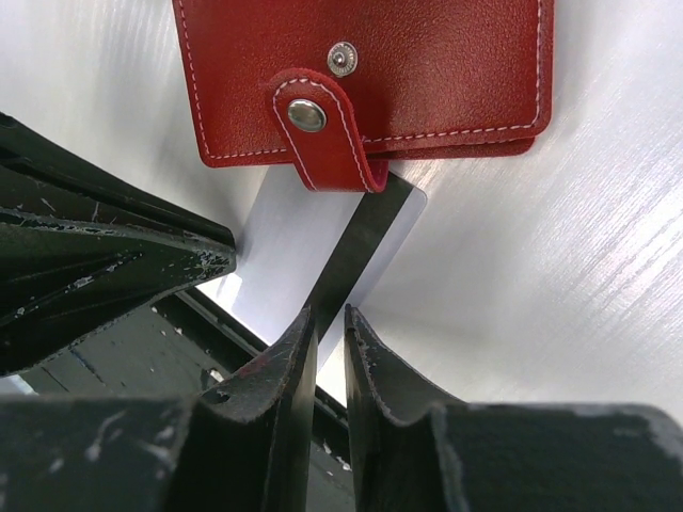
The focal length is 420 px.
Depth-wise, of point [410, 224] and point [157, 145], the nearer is point [410, 224].
